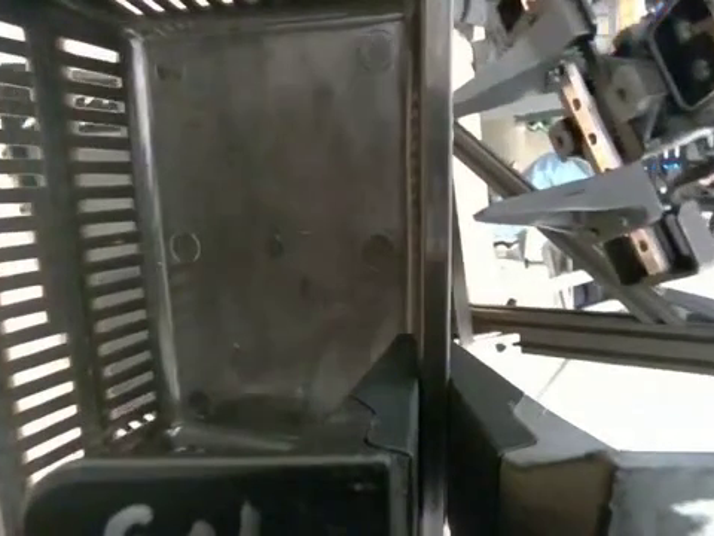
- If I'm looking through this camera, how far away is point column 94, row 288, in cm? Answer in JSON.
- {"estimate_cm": 17.5}
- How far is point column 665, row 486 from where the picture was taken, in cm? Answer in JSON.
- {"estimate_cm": 3.4}
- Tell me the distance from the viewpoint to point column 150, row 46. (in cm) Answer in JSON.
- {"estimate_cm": 18.6}
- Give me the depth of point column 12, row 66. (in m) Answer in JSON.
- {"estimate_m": 0.151}
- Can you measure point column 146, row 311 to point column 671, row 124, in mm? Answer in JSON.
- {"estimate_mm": 250}
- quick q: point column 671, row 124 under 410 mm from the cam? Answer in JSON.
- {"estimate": true}
